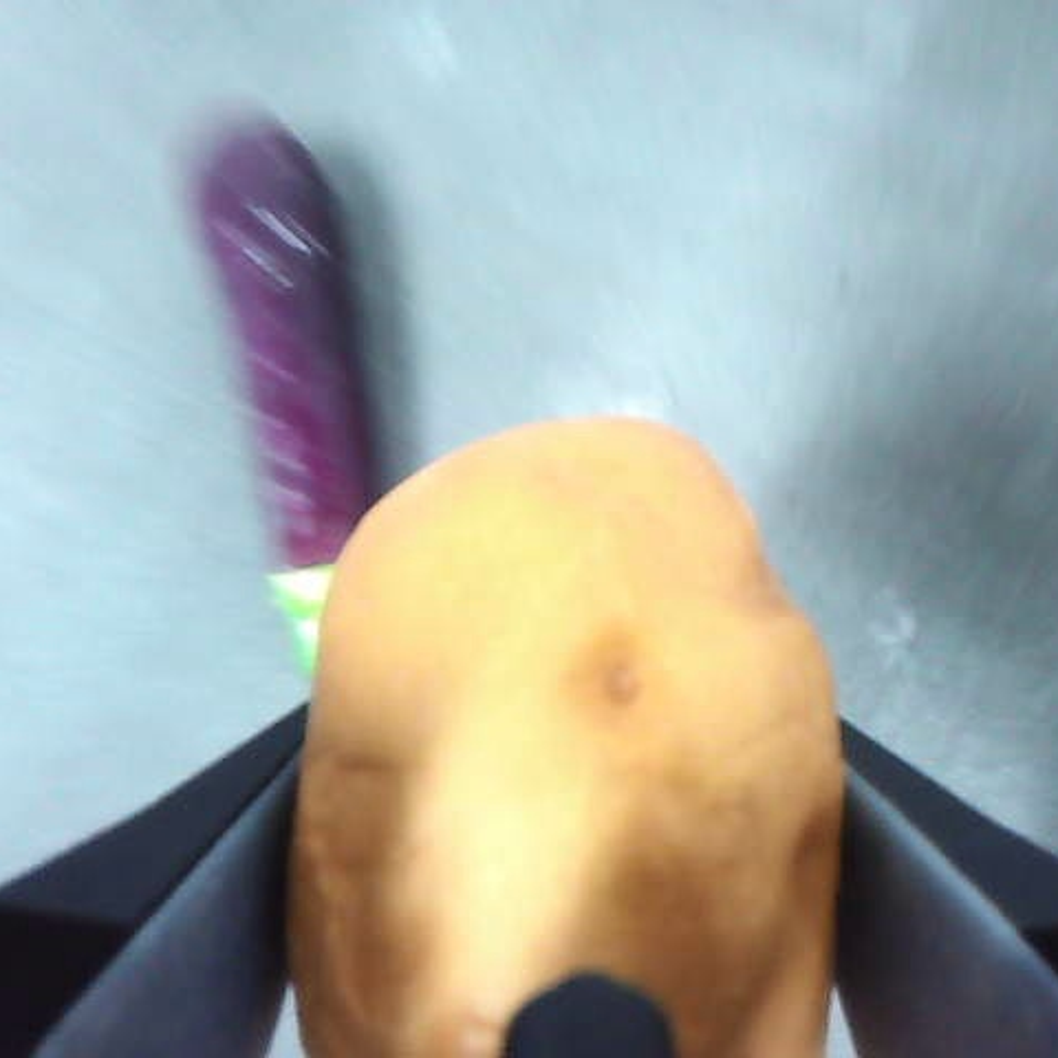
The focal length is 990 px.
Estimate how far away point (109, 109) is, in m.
0.357
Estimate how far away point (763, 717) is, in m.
0.089
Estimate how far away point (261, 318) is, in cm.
28.5
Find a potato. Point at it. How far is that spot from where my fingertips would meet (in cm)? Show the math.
Where the fingertips would meet: at (574, 717), depth ≈ 13.4 cm
Potato: at (569, 752), depth ≈ 8.0 cm
Ahead = object depth - fingertip depth = 8.0 - 13.4 = -5.4 cm
Right of the fingertips ≈ 0.0 cm
Down from the fingertips ≈ -0.8 cm
Straight-line distance = √(ahead² + right² + down²) = √((-5.4)² + 0.0² + (-0.8)²) = 5.5 cm
